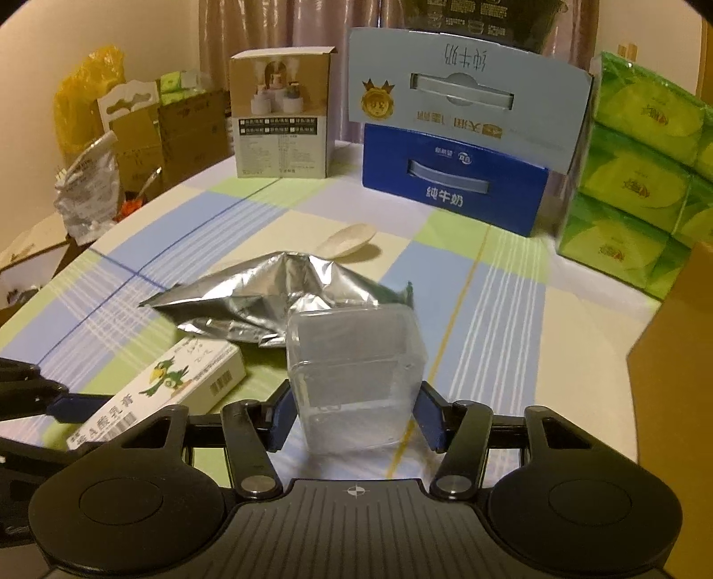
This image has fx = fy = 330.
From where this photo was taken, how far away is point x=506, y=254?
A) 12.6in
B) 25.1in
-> A
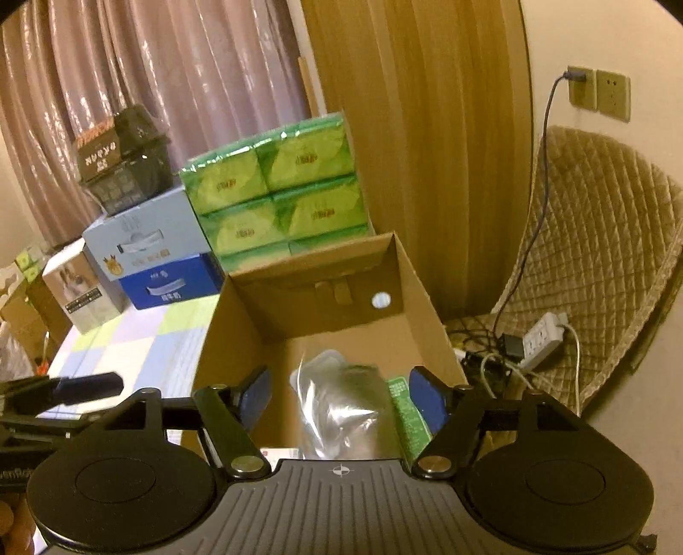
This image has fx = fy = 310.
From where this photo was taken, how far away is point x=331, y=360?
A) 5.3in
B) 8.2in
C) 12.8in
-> C
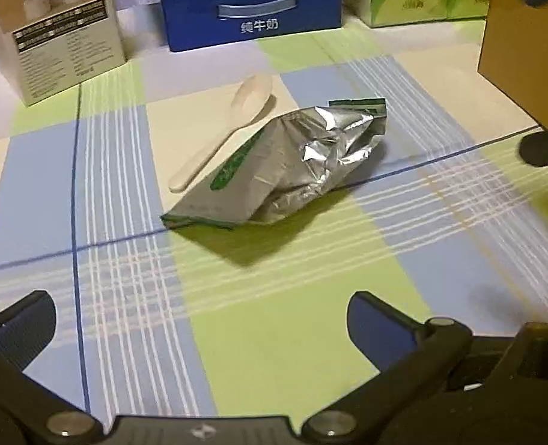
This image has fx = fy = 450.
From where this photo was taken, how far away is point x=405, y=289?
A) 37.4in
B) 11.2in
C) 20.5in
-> B
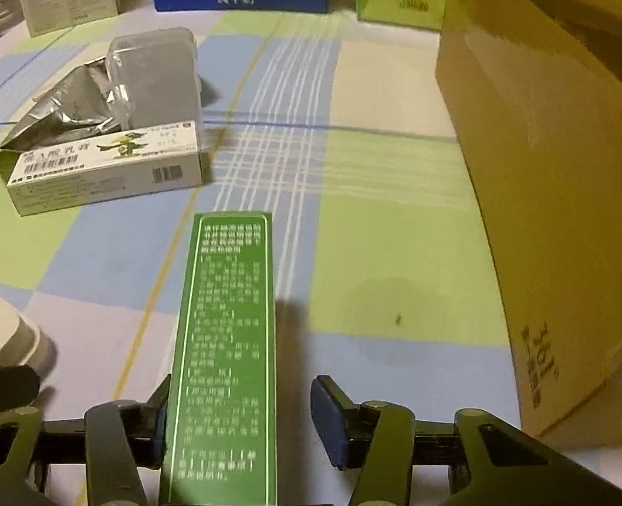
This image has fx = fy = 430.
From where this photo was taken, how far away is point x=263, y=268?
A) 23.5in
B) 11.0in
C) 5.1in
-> C
